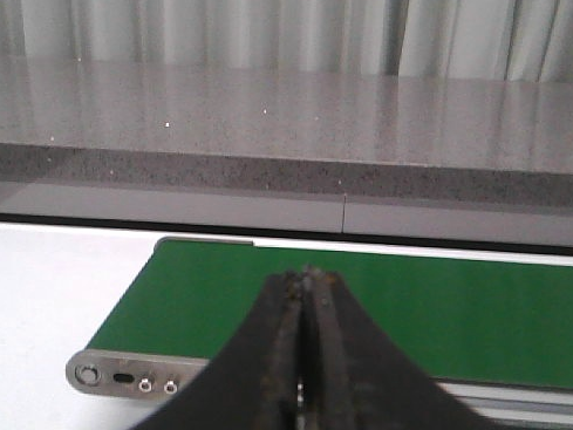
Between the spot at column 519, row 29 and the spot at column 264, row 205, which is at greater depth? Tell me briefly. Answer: The spot at column 519, row 29 is the farther one.
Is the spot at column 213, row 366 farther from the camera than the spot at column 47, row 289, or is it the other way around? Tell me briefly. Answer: The spot at column 47, row 289 is further away.
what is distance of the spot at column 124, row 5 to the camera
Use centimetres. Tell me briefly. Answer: It's 106 cm away.
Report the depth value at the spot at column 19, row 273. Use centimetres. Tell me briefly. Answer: Close to 56 cm.
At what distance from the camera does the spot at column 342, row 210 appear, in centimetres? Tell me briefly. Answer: The spot at column 342, row 210 sits about 62 cm away.
